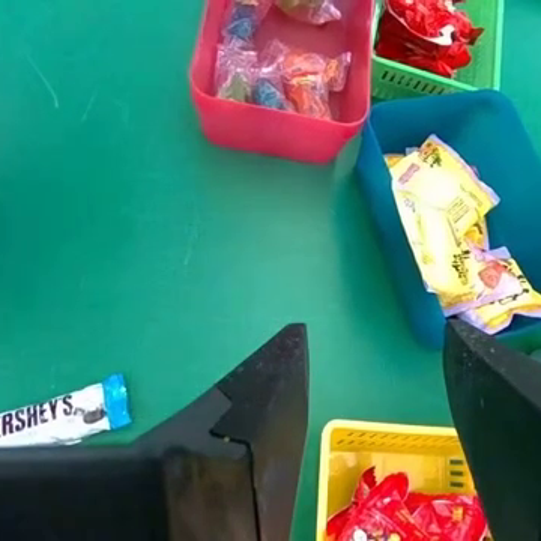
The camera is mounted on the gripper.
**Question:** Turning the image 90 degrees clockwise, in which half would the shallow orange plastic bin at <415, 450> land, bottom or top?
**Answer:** Bottom

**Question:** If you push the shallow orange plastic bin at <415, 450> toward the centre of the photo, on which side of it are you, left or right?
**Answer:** Right

